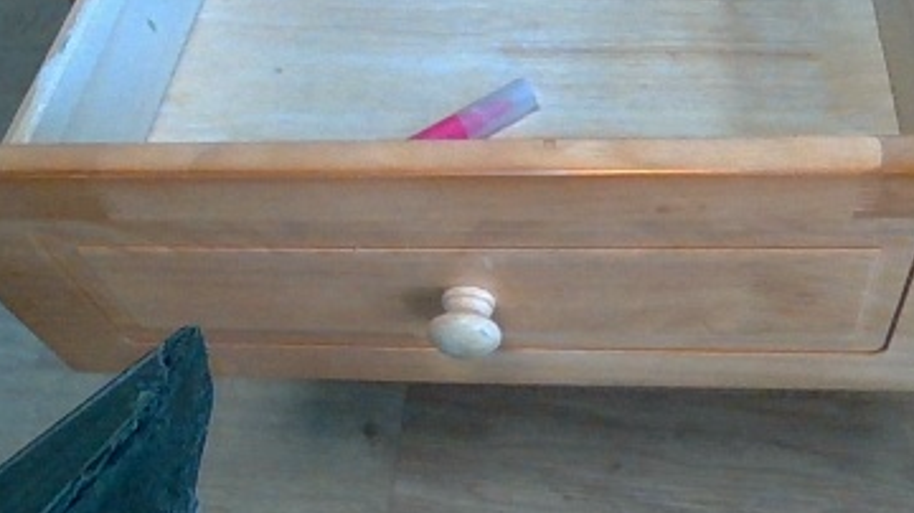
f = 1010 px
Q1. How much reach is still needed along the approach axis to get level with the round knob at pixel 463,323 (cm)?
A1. 18.3cm.

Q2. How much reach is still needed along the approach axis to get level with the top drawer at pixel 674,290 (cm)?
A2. 19.0cm.

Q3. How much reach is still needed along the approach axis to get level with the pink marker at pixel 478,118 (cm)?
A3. 31.9cm.

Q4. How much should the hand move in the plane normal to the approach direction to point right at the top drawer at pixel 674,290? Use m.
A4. Right: 0.041m, then down: 0.147m.

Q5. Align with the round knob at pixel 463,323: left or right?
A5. Left.

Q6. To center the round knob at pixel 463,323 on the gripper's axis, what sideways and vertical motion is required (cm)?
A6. Left: 2.9cm, then down: 15.5cm.

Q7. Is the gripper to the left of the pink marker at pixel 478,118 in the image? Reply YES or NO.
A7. NO.

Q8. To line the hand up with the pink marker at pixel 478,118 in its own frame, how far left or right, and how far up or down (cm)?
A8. Left: 3.0cm, then down: 15.4cm.

